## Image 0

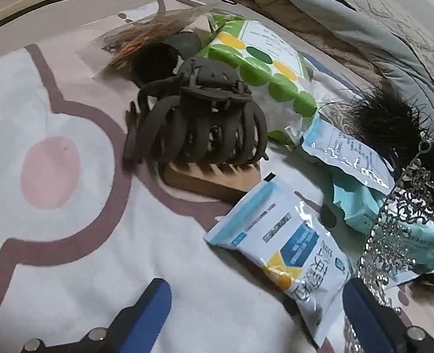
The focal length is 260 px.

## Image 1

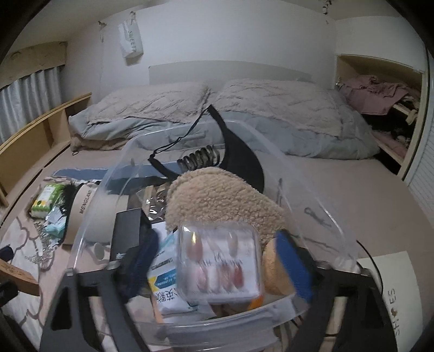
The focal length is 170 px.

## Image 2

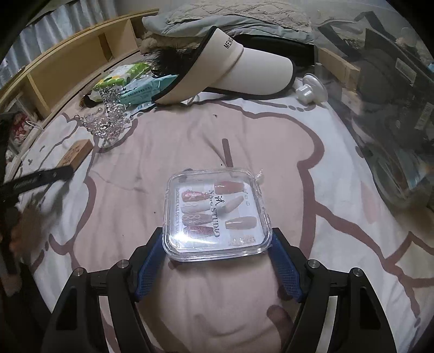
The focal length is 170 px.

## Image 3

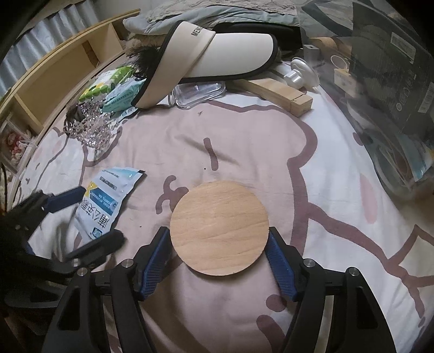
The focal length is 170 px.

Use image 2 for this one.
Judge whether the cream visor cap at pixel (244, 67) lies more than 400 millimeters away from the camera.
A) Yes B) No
B
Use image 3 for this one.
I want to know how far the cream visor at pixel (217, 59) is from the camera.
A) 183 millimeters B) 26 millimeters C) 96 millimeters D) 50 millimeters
A
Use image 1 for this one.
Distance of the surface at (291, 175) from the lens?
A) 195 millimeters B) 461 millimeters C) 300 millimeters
A
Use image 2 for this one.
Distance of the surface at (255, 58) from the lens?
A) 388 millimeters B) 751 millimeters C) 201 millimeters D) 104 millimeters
C
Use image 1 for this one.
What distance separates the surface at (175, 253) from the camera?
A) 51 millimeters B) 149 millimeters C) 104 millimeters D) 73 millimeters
B
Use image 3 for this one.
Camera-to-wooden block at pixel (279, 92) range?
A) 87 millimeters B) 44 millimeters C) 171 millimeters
C
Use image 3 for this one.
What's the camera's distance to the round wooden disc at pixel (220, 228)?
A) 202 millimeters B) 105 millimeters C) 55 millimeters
B
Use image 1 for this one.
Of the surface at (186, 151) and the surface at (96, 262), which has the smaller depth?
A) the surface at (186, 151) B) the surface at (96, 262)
B
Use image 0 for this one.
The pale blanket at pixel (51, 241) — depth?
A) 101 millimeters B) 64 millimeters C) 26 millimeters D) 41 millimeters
A
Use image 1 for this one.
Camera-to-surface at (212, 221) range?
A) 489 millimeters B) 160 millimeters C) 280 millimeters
B
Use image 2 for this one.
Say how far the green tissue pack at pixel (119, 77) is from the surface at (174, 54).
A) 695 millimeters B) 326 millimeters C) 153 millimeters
C
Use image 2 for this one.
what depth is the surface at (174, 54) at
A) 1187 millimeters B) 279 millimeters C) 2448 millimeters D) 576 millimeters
B
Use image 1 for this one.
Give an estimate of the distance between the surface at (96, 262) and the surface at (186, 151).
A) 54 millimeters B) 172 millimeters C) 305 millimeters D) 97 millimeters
C
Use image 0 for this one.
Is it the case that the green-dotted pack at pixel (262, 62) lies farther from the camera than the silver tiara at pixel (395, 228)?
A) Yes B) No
A
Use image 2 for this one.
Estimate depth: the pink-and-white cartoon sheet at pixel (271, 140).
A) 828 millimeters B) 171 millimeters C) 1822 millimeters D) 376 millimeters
B
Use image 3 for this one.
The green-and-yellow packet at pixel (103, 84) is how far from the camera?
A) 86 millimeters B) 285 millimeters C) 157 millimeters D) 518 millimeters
B
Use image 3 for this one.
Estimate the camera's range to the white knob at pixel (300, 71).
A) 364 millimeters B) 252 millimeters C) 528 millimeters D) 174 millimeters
D
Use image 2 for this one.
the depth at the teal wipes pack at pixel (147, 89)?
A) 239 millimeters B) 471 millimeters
A
